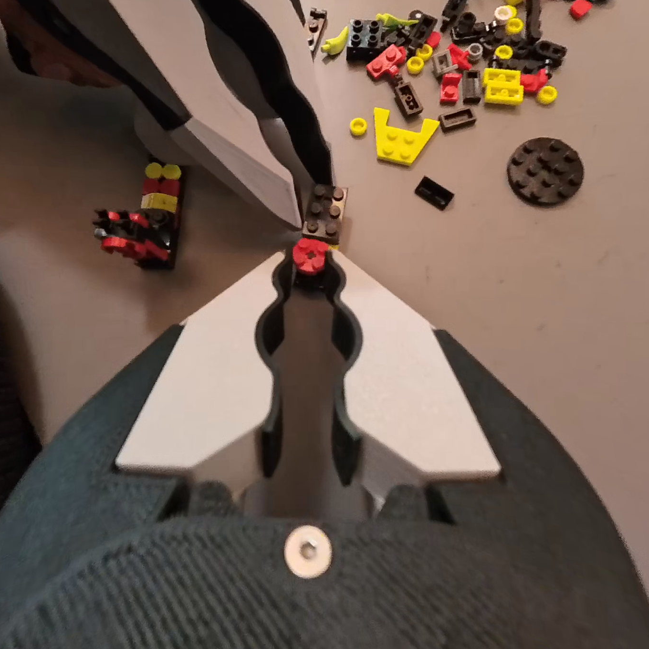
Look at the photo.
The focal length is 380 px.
The point at [630, 477] is at a depth of 0.159 m.
The black round plate located at [545, 171] is at a depth of 0.171 m.
The yellow wedge plate located at [403, 138] is at a depth of 0.173 m.
